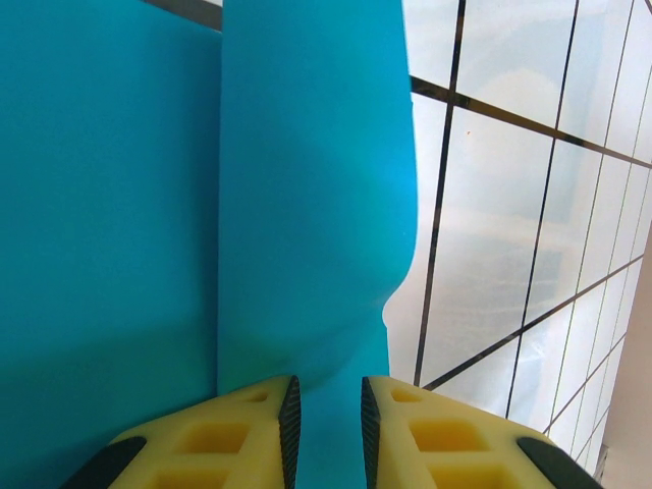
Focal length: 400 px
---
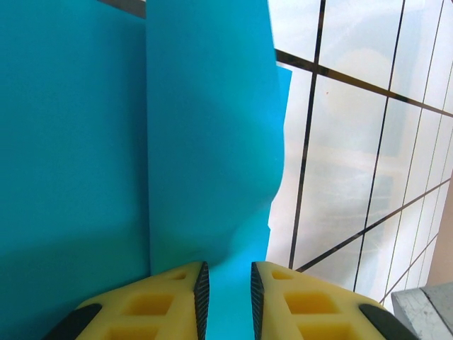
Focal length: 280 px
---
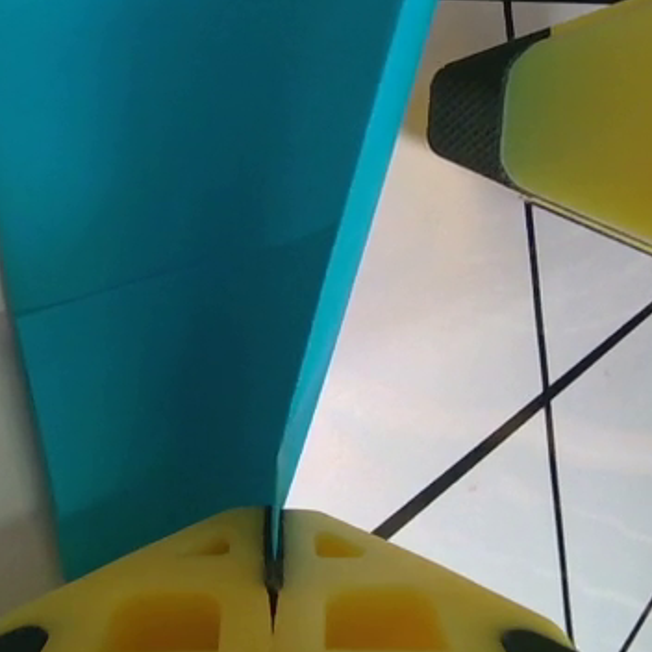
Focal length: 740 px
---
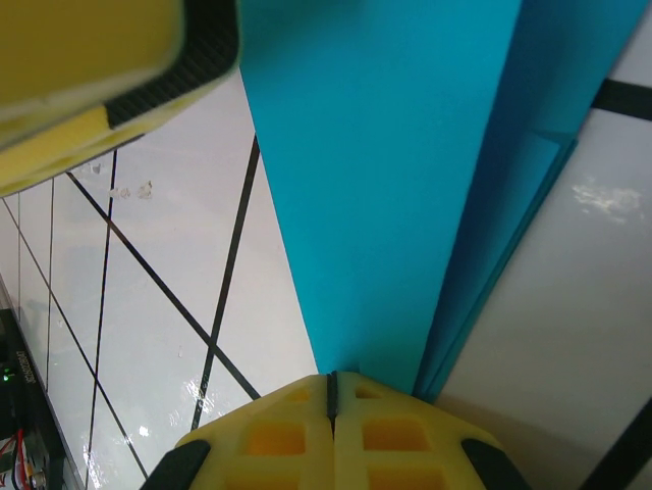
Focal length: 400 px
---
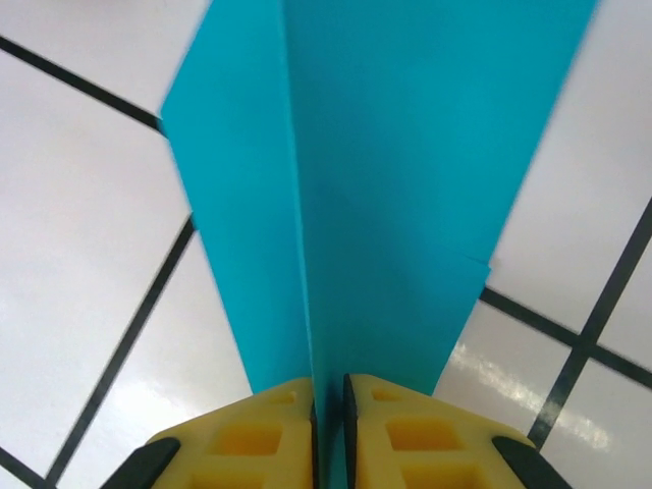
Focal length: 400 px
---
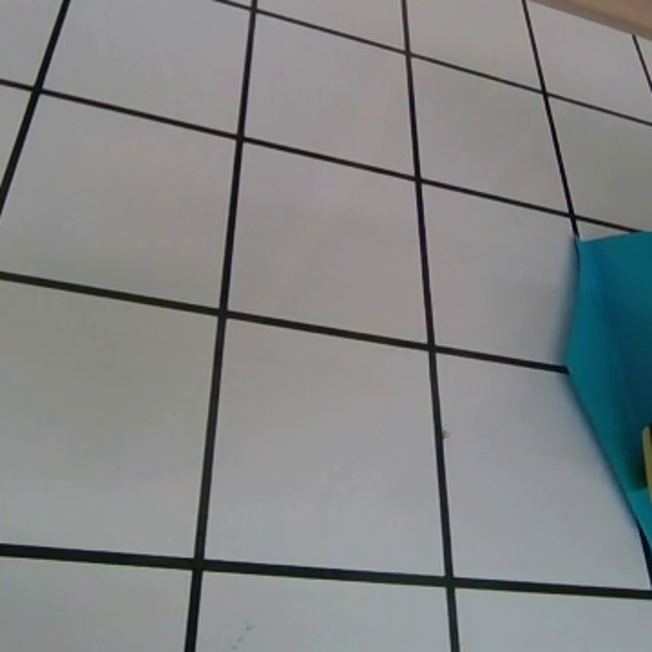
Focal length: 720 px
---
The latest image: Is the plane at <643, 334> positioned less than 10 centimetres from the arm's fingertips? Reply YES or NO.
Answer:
NO
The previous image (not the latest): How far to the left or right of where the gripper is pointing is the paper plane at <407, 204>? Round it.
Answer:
The sideways correction needed to align the end effector with the paper plane at <407, 204> is 2 centimetres to the right.
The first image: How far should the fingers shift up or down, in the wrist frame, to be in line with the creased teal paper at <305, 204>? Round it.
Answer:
In the gripper frame, the vertical correction needed to align with the creased teal paper at <305, 204> is 4 centimetres up.
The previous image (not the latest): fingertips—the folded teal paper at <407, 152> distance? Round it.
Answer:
The folded teal paper at <407, 152> sits 6 centimetres from the gripper's fingertips.
